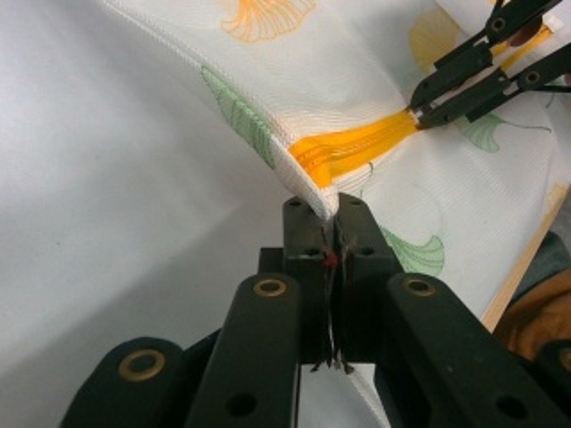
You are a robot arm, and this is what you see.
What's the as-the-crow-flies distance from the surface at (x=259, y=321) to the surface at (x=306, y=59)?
16.7 cm
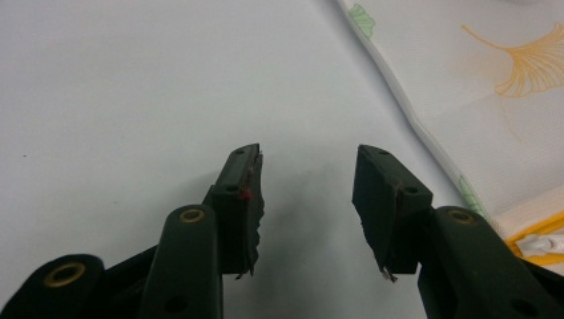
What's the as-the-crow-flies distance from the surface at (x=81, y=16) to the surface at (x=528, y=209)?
28.3 cm
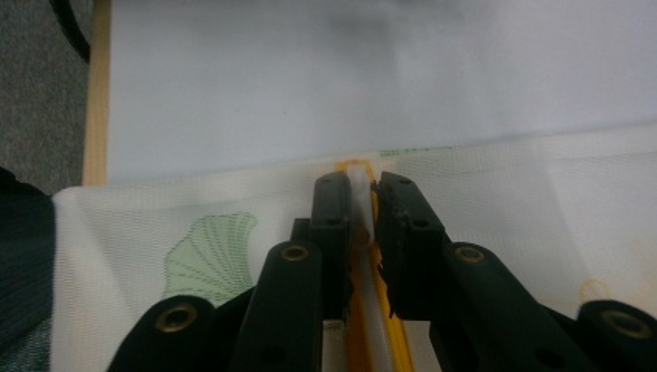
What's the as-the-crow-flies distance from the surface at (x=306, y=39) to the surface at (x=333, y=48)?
1.3 cm
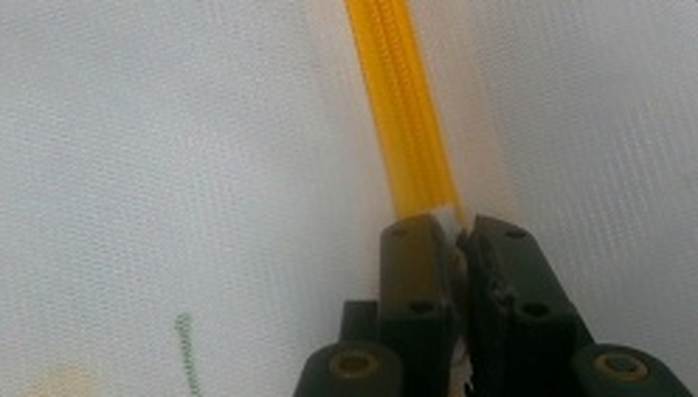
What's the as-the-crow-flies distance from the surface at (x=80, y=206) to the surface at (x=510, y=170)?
8.8 cm
